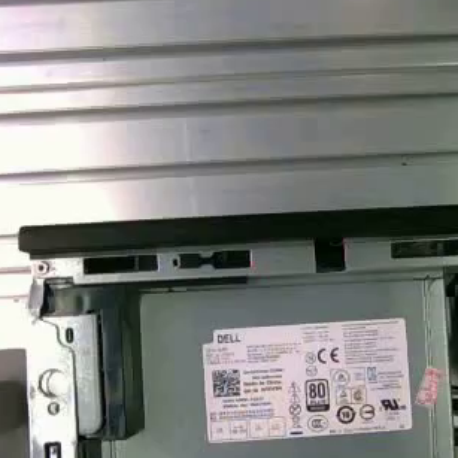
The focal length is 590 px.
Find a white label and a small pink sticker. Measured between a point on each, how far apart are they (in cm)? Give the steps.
White label: pixel (302, 379), depth ≈ 22.4 cm
Small pink sticker: pixel (428, 391), depth ≈ 22.5 cm
Difference across the image ≈ 4.8 cm
Depth difference = 22.5 − 22.4 = 0.1 cm
Distance = √(difference across the image² + depth difference²) = √(4.8² + 0.1²) = 4.8 cm
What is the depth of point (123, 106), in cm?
38.2
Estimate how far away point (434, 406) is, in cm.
22.5
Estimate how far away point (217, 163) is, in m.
0.382
